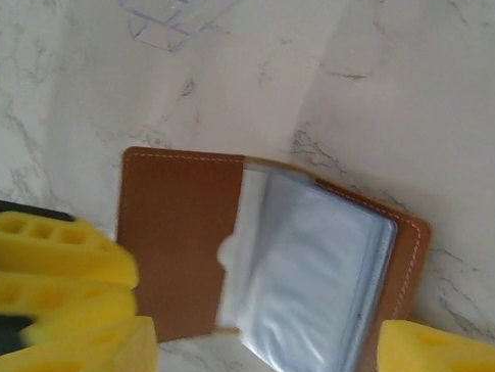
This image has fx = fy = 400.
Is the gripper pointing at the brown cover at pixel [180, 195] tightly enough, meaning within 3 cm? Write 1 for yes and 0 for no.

0

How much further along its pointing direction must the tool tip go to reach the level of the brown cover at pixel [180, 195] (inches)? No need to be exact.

4 in in the pointing direction.

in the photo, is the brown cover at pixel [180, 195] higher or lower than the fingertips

The brown cover at pixel [180, 195] is higher in the photo.

